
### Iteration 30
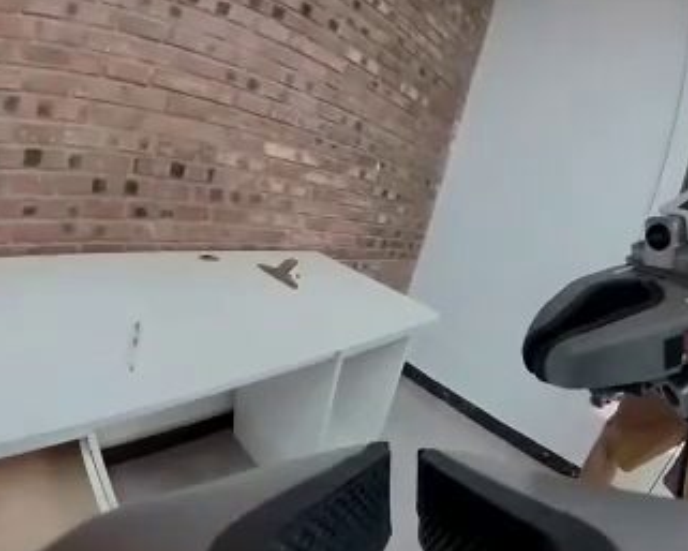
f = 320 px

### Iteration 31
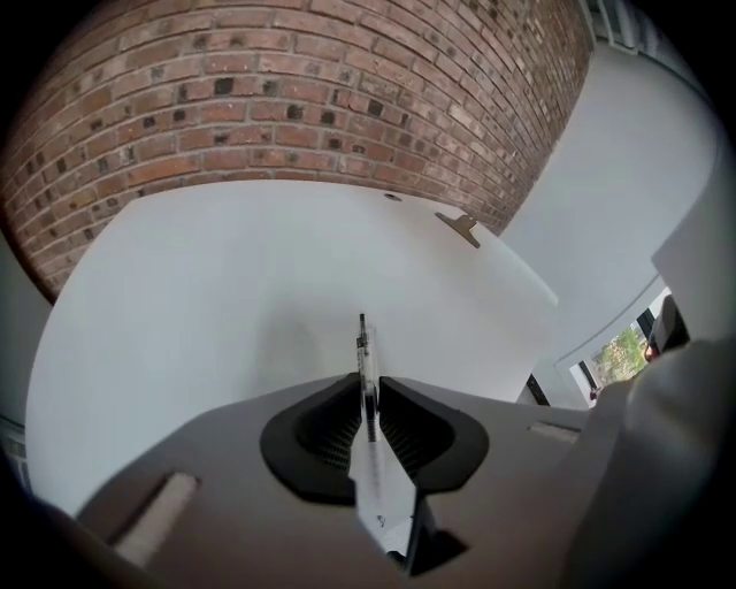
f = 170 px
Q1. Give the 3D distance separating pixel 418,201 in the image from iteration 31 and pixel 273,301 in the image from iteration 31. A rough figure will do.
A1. Close to 2 feet.

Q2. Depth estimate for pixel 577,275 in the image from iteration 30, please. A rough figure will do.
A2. The camera is 4 feet from pixel 577,275 in the image from iteration 30.

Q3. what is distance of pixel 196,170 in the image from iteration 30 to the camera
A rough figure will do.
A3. Close to 3 feet.

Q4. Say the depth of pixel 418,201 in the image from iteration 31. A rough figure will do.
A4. Maybe 2 feet.

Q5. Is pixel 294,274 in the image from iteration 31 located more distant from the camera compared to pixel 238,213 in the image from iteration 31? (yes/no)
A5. No.

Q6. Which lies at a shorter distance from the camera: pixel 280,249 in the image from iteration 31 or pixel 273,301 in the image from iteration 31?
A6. That would be pixel 273,301 in the image from iteration 31.

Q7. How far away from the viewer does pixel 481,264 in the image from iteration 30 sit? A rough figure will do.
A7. I'd say 5 feet.

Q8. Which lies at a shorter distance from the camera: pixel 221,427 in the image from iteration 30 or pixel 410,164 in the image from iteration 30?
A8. The nearer one is pixel 221,427 in the image from iteration 30.

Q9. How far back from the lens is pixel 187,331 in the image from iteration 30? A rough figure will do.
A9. I'd estimate 2 feet.

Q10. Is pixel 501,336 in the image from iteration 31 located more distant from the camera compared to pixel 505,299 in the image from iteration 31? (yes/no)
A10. No.

